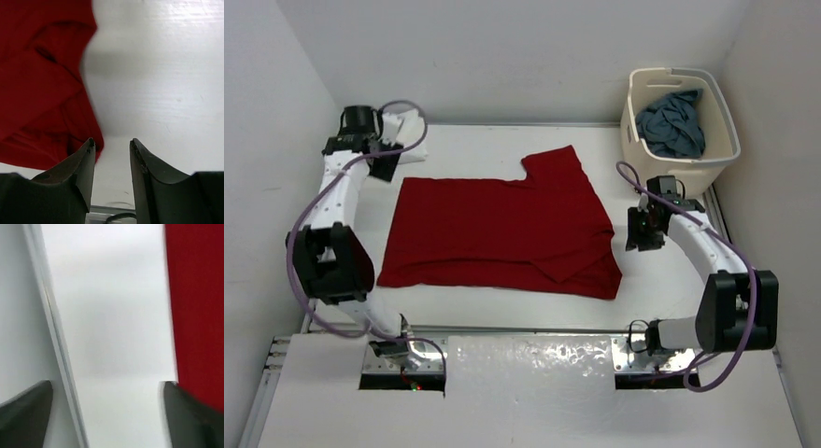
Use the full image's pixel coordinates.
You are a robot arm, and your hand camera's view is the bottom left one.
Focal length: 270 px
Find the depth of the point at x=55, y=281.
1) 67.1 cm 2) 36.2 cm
2
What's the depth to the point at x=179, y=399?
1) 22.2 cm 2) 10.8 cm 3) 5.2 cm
2
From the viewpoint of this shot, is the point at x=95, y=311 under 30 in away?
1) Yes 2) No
1
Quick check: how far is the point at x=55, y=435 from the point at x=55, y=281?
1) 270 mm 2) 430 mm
1
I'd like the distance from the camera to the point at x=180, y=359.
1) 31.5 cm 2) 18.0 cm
1
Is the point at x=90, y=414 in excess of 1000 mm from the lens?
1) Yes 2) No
2
